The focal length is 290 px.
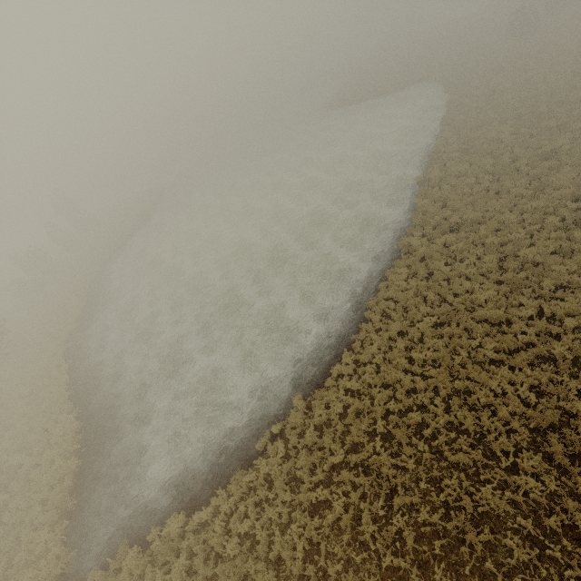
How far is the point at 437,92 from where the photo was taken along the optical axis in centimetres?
3422

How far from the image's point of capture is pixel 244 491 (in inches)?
419

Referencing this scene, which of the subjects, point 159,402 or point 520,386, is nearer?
point 520,386

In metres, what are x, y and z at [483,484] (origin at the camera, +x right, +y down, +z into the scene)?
(5.64, 5.67, 8.49)

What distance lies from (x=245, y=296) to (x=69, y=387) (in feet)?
45.4

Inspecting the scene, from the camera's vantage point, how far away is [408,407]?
1078 cm

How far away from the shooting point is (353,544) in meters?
8.55

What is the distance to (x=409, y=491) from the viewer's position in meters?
9.02

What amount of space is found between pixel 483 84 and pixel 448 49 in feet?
71.3

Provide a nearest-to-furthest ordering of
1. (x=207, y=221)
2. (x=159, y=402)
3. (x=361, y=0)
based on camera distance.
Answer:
(x=159, y=402)
(x=207, y=221)
(x=361, y=0)

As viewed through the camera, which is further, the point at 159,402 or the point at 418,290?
the point at 159,402

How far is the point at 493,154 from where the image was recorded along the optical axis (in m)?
19.6

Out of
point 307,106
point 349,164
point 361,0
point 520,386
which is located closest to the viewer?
point 520,386

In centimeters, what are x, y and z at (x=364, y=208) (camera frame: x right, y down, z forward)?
(573, -637, 2252)

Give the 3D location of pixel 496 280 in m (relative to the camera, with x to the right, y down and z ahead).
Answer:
(9.24, -0.43, 13.05)

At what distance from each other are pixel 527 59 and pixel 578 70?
723cm

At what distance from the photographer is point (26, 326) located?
30.4 metres

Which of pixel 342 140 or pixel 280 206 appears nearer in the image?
pixel 280 206

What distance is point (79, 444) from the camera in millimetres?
15992
